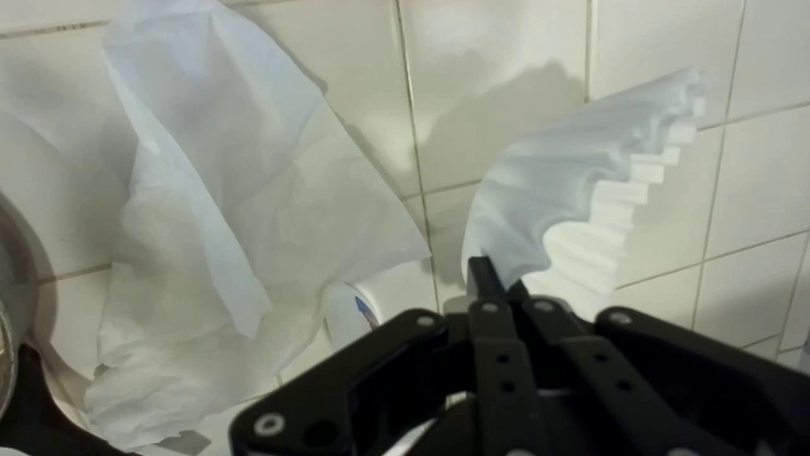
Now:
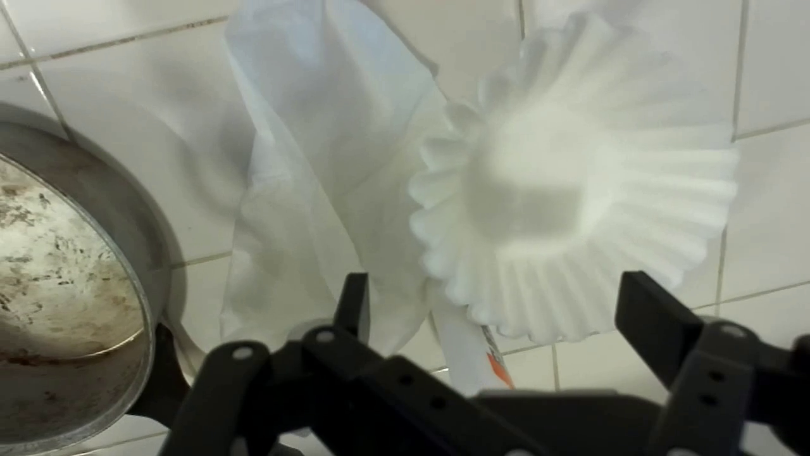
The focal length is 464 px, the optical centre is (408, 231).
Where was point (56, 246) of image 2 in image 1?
out of view
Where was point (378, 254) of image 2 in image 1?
[273, 263]
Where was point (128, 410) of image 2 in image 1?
out of view
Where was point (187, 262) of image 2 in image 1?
[58, 276]
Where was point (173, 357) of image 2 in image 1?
[40, 380]
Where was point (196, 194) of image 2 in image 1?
[70, 205]
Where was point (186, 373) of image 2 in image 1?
[57, 397]
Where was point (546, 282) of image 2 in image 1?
moved
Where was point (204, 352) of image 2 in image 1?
[80, 373]
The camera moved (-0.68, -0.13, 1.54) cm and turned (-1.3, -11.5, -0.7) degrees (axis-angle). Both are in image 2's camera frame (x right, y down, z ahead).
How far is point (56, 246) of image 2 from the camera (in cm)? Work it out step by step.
Match in image 1: out of view, so can't triangulate
Depth ≈ 24.2 cm
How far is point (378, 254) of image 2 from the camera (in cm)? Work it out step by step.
Match in image 1: (273, 263)
Lens distortion: small
Corrected for the turn = (273, 263) rotated by (1.3, 11.5, 0.7) degrees = (369, 250)
Shift in x = 369 − 378 = -9 px, too small to triangulate
Depth ≈ 26.1 cm
